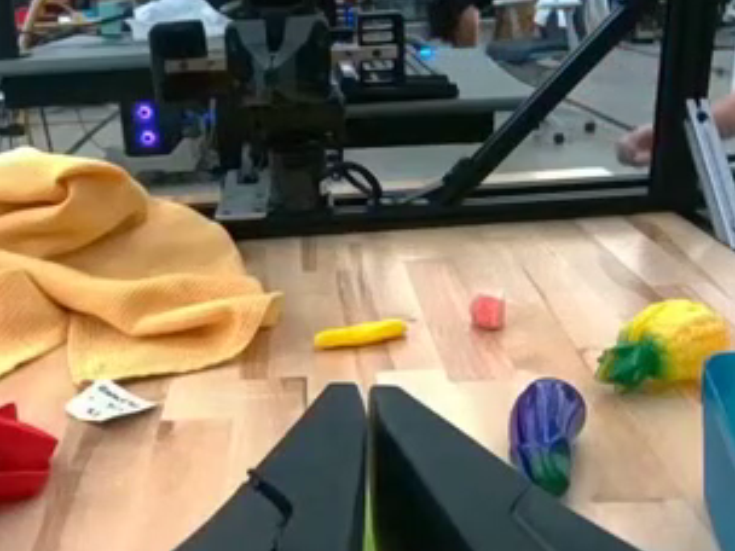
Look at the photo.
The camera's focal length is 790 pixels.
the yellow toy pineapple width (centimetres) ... 4.7
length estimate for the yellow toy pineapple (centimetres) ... 6.6
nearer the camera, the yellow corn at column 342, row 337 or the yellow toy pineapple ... yellow toy pineapple
